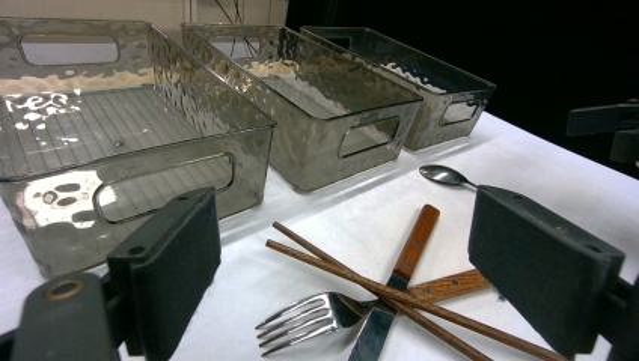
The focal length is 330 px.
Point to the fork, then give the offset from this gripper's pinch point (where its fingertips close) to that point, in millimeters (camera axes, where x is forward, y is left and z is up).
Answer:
(309, 319), offset (76, 15, -73)

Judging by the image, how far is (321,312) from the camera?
19.0 centimetres

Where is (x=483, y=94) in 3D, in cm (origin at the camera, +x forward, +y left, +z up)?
(41.7, -20.9, 11.1)

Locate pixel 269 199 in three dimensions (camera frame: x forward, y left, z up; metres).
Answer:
(0.282, 0.044, -0.016)

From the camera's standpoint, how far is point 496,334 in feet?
0.661

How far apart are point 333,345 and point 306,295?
0.036 m

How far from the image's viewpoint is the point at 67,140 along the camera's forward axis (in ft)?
0.950

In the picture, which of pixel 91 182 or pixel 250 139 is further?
pixel 250 139

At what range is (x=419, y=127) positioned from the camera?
390mm

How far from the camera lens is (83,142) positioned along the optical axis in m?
0.293

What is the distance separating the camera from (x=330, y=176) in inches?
12.07

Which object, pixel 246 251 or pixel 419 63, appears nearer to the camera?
pixel 246 251

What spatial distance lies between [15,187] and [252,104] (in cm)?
14.6

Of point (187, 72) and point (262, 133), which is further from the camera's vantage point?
point (187, 72)

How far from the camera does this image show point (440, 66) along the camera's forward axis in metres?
0.486

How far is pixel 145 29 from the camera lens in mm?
370

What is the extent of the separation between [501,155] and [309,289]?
0.370 meters

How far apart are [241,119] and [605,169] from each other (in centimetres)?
55.0
